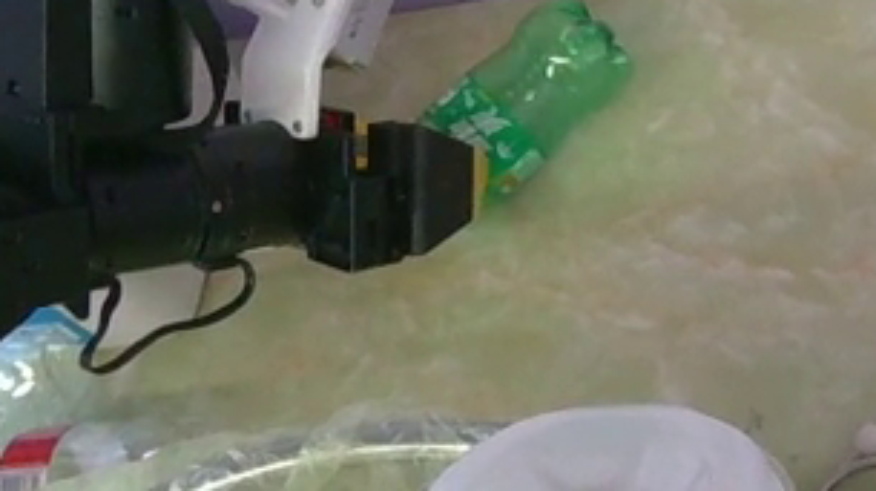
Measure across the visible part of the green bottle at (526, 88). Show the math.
Actual size ≈ 5.7 cm
Opposite edges: (494, 54), (568, 133)
Size in pixels = √((568 − 494)² + (133 − 54)²) = 108 px
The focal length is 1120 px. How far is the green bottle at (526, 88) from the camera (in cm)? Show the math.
Distance from the camera = focal length × actual size ÷ size in pixels = 1120 × 5.7 ÷ 108 = 59.1 cm
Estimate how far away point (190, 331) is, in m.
0.623
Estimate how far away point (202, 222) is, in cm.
42.6
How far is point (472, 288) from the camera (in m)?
0.582
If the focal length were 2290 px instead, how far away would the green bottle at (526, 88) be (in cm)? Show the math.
Distance from the camera = focal length × actual size ÷ size in pixels = 2290 × 5.7 ÷ 108 = 120.9 cm
